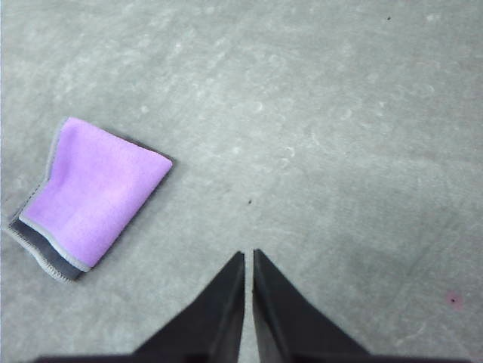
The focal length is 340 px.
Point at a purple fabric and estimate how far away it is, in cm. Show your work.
Pixel: (103, 177)
Edges: (63, 252), (120, 138)
Apparent size = √((120 - 63)² + (252 - 138)²) = 127 px
True size ≈ 10.8 cm
Depth = focal length × true size / apparent size = 340 × 10.8 / 127 = 28.9 cm
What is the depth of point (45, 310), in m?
0.287
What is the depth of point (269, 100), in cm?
33.8
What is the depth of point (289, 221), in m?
0.272
